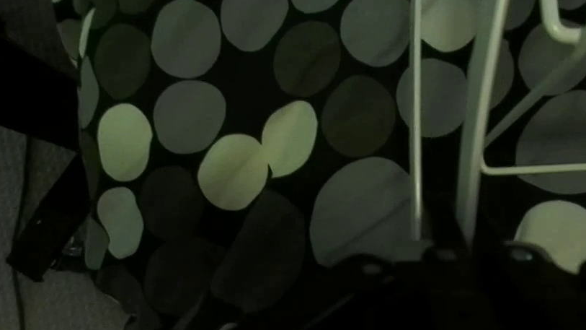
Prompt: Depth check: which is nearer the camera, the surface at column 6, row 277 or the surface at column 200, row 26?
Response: Of the surface at column 6, row 277 and the surface at column 200, row 26, the one in front from the camera's view is the surface at column 200, row 26.

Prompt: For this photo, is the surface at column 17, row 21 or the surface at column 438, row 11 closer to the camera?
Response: Checking the surface at column 17, row 21 against the surface at column 438, row 11, the one with less depth is the surface at column 438, row 11.

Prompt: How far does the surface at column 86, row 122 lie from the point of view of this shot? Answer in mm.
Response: The range from the camera to the surface at column 86, row 122 is 442 millimetres.

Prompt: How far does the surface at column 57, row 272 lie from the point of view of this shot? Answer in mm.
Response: In camera coordinates, the surface at column 57, row 272 has a depth of 1174 millimetres.

